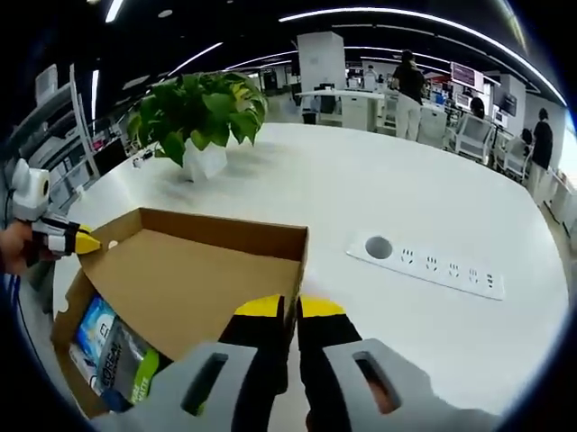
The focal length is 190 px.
How far into the scene is the point at x=373, y=88, counting from the camera?
Options: 368.5 centimeters | 642.7 centimeters
368.5 centimeters
Give me the range from the camera to the point at x=286, y=176.
Options: 16.2 centimeters | 9.9 centimeters | 26.3 centimeters | 42.8 centimeters
42.8 centimeters
Need depth of the white worktop at x=433, y=215 from the camera.
Options: 41.1 centimeters | 28.0 centimeters | 13.1 centimeters | 19.1 centimeters
28.0 centimeters
Which is the closer of the two, the point at x=365, y=240 or the point at x=304, y=57?
Options: the point at x=304, y=57 | the point at x=365, y=240
the point at x=365, y=240
Give me the depth of the point at x=230, y=296.
Options: 15.7 centimeters | 8.7 centimeters
15.7 centimeters
Give me the range from the camera to the point at x=216, y=195.
Options: 39.9 centimeters | 74.8 centimeters | 140.5 centimeters
39.9 centimeters
distance from camera to the point at x=352, y=227?
Options: 28.6 centimeters | 20.1 centimeters
28.6 centimeters
